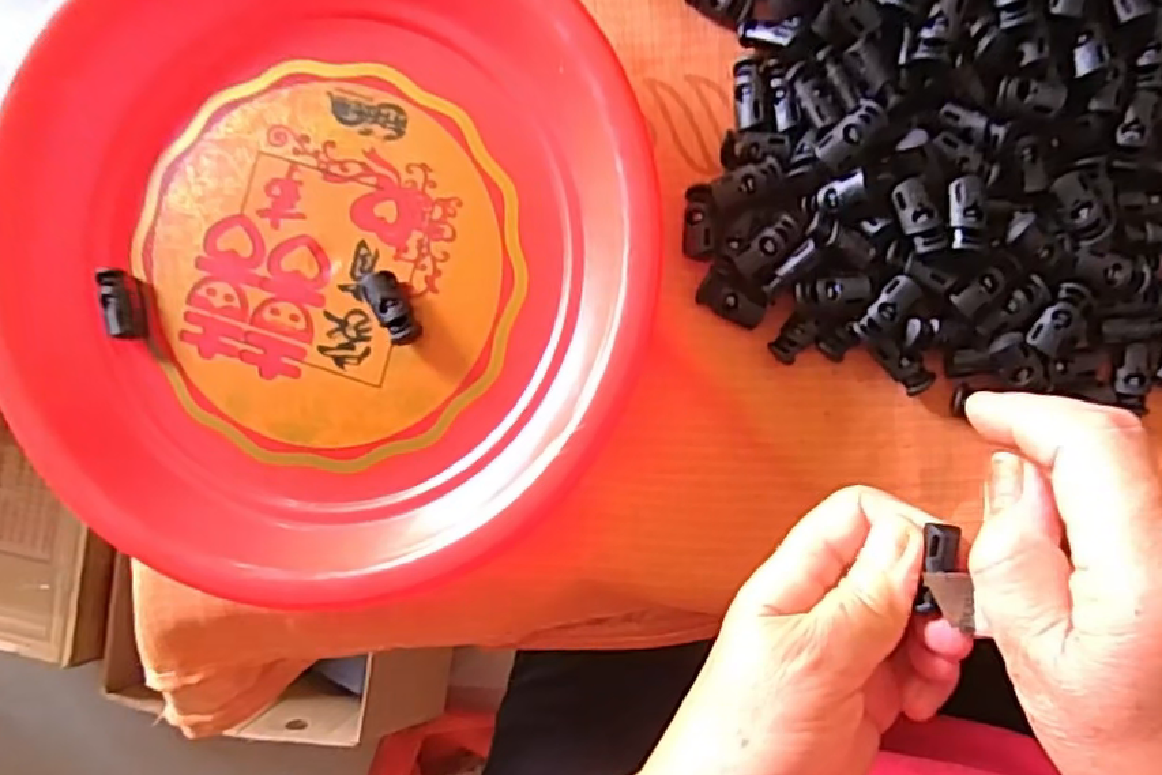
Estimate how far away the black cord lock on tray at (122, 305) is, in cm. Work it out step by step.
Edge pixels: (117, 268), (128, 341)
Real size ≈ 3.0 cm
Size in the image = sqrt((128 - 117)^2 + (341 - 268)^2) = 74 px
Focal length ≈ 850 px
Depth = focal length * real size / size in the image = 850 * 3.0 / 74 = 34.5 cm
